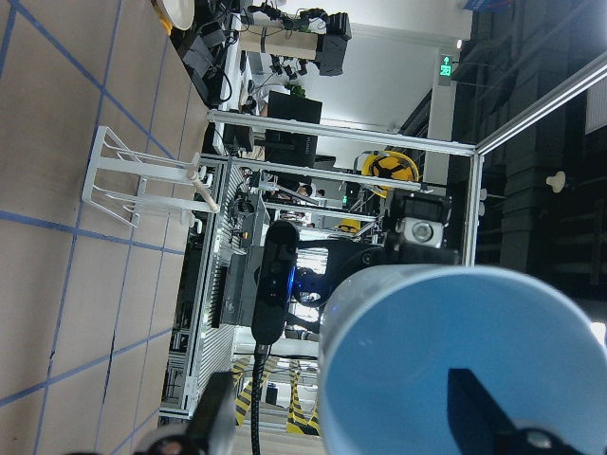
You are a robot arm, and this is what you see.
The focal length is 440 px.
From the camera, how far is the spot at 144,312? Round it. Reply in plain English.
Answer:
Somewhere near 110 centimetres.
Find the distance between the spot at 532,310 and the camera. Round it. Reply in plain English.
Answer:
Somewhere near 18 centimetres.
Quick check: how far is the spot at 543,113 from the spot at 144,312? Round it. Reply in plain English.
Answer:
I'd say 109 centimetres.
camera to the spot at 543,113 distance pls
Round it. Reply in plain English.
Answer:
Estimated at 105 centimetres.
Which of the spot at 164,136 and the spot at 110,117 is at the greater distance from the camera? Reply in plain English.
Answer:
I think the spot at 164,136.
